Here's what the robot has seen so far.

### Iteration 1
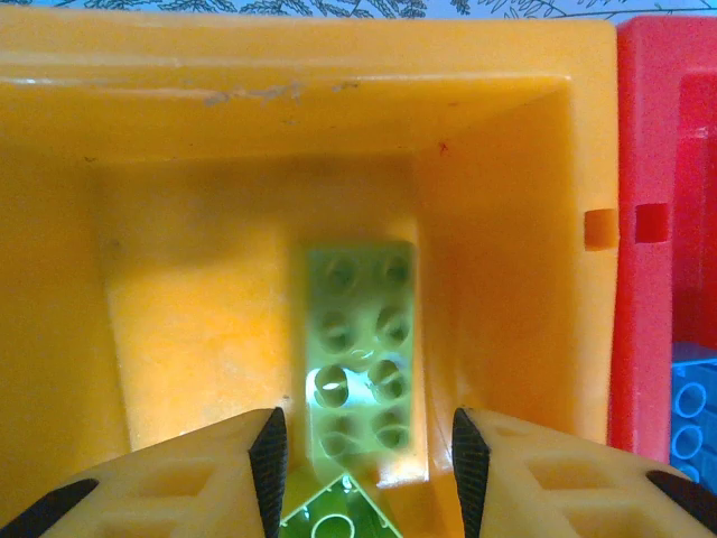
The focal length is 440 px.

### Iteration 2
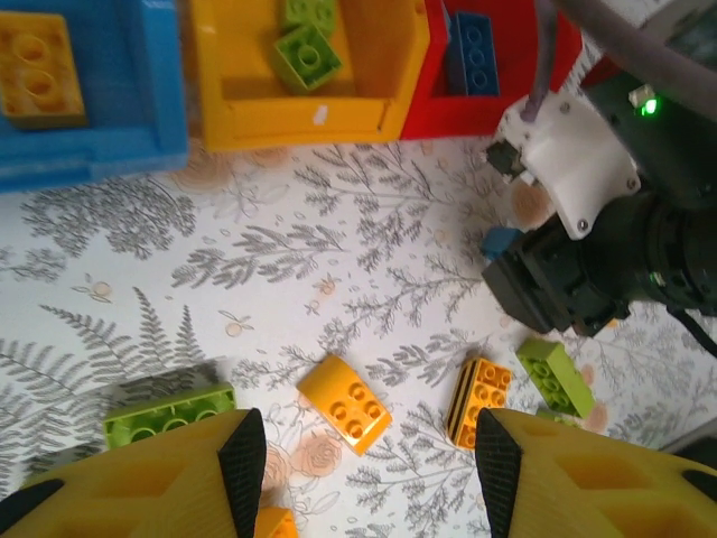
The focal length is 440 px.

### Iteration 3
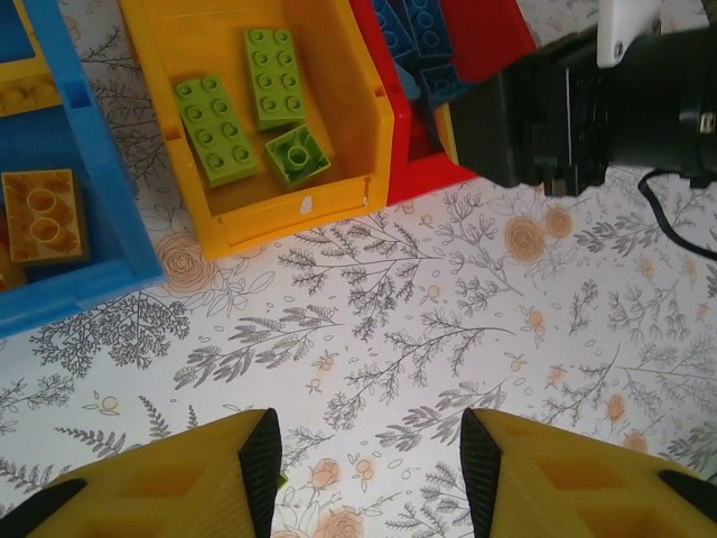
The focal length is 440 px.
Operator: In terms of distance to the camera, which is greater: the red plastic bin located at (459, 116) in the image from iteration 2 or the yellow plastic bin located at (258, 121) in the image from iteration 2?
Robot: My answer is the red plastic bin.
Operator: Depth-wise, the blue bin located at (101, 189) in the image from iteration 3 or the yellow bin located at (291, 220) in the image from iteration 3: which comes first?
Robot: Should be the blue bin.
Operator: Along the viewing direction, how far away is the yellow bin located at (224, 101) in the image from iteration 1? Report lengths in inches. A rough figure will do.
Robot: I'd estimate 3 in.
